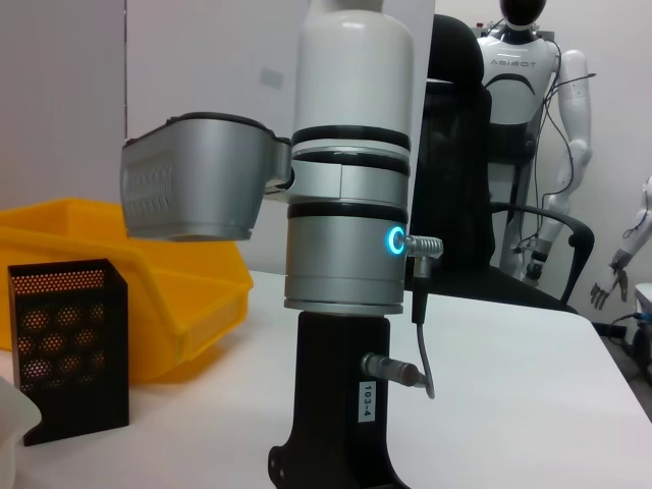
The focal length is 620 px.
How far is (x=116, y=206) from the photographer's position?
634 mm

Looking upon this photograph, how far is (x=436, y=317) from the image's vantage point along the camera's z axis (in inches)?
28.79

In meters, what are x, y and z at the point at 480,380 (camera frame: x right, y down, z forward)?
(0.148, 0.123, 0.575)

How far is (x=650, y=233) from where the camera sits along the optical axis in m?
2.33

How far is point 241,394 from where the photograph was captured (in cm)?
51.6

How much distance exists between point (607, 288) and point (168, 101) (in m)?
2.17

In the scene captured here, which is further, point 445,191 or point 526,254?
point 526,254

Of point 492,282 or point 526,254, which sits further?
point 526,254

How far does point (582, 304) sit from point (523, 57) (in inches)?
44.58

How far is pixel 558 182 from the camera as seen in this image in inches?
89.85

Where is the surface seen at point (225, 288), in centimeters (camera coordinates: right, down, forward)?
(-9.1, 4.1, 60.4)

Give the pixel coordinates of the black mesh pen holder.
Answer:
(71,351)

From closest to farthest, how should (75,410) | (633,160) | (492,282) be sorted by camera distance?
(75,410) < (492,282) < (633,160)

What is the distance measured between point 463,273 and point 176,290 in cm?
145.2

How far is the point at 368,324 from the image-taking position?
279 mm

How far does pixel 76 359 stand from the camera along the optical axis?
0.43 metres

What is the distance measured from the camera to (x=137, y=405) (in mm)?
488

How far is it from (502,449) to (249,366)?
23.0 cm
